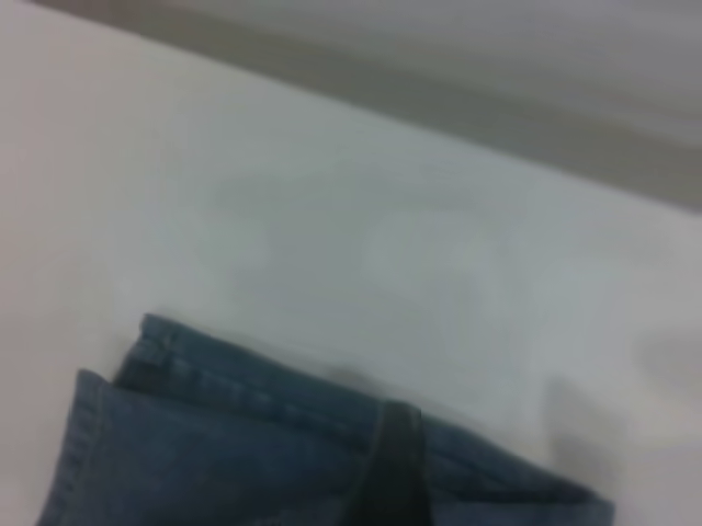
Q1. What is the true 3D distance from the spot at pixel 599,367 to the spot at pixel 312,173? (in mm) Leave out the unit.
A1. 199

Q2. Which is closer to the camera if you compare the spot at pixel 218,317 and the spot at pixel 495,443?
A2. spot at pixel 495,443

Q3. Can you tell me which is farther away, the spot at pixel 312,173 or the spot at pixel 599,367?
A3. spot at pixel 312,173

